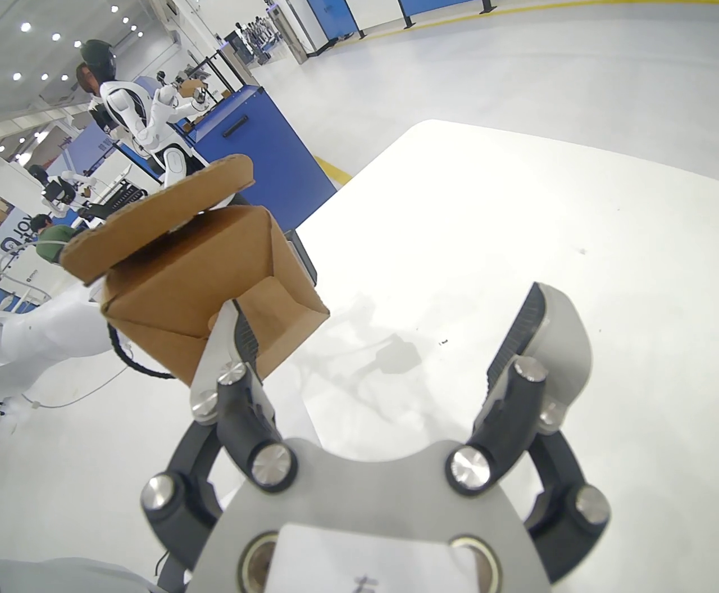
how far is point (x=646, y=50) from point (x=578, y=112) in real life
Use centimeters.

Estimated: 72.5 cm.

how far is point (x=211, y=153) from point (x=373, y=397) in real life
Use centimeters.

Estimated: 131.9 cm.

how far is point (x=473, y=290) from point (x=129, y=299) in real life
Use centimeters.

Estimated: 36.5 cm.

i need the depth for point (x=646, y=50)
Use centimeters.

Roughly 146.0 cm.

